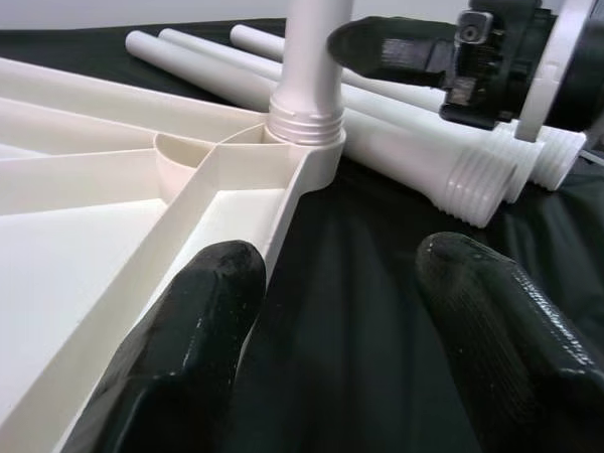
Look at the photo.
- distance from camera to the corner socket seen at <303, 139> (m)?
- Somewhere near 0.257 metres.
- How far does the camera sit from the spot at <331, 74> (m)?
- 0.243 metres, roughly.
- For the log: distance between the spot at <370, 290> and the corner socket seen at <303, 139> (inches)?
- Just about 4.0 inches.
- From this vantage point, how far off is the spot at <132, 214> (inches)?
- The spot at <132, 214> sits about 9.0 inches away.
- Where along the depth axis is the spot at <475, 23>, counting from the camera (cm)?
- I'd estimate 17.0 centimetres.
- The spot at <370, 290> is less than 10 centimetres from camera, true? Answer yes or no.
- no
